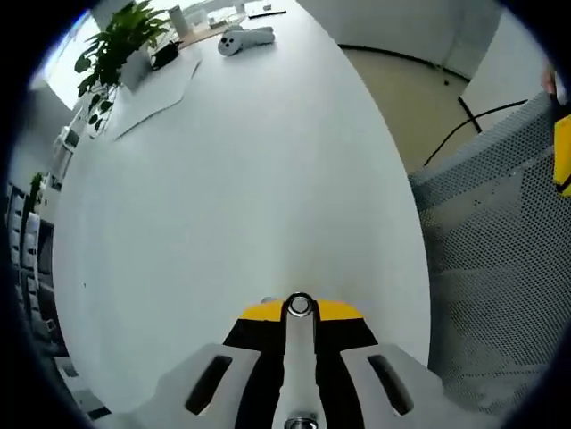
Query: Find the depth of the white table at column 232, row 179. Answer in millimeters. A rough figure will do.
Result: 197 mm
Query: Report the point-to-point distance between pixel column 369, row 230 and the white table at column 232, row 179. Answer in millimeters. A rough figure will do.
Result: 153 mm
Query: What's the range from the camera to pixel column 283, row 213? Answer in millimeters. A rough figure will do.
Result: 183 mm
Query: Pixel column 307, row 194 closer than 100 mm to the lens?
Result: no
